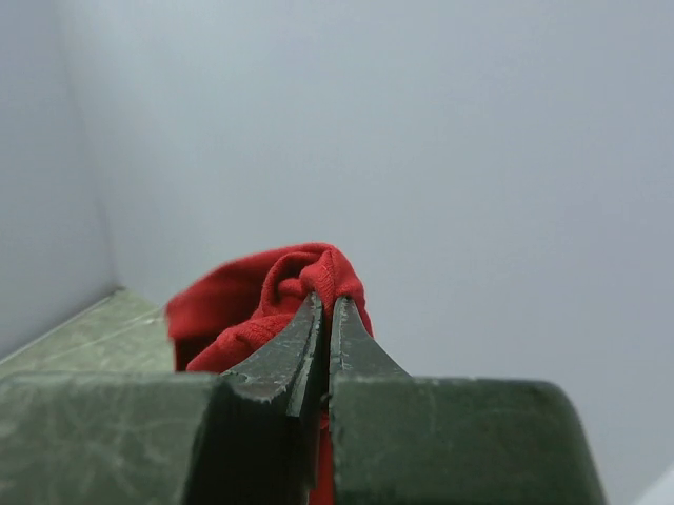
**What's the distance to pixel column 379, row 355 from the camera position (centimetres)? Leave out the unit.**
8.9

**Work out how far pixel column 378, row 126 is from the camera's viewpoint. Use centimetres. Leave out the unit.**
57.0

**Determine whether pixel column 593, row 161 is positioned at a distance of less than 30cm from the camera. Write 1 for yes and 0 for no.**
0

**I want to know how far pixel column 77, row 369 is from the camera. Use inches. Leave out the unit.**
33.7

